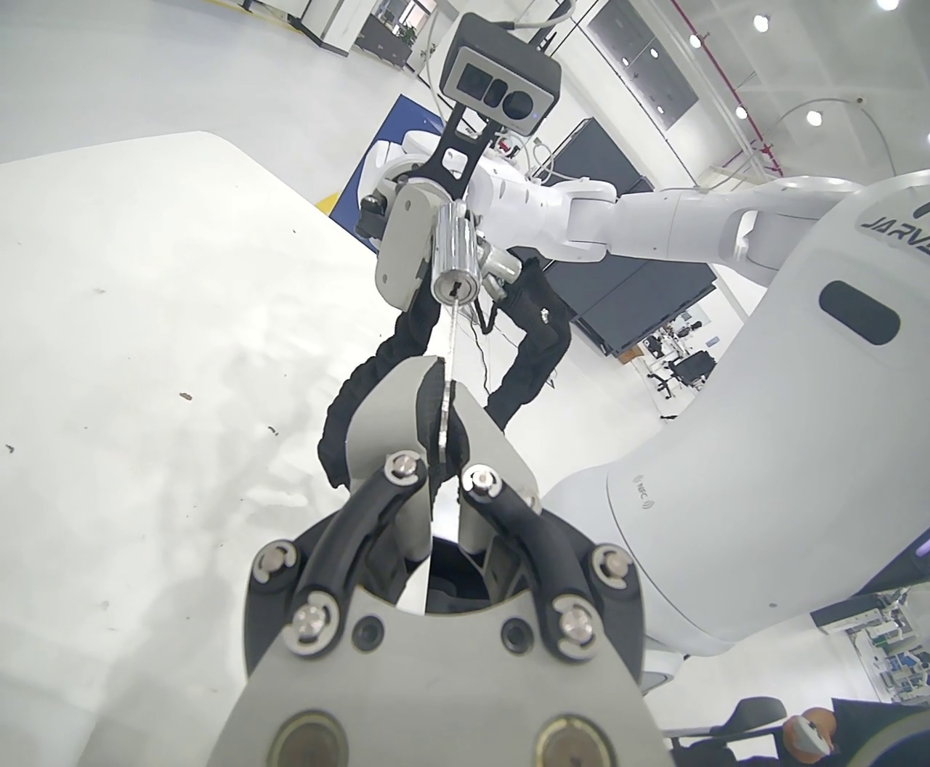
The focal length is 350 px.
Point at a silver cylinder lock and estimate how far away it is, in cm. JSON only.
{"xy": [456, 272], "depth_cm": 13.3}
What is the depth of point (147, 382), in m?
0.29
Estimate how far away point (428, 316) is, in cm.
19.0
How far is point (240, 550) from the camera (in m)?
0.27
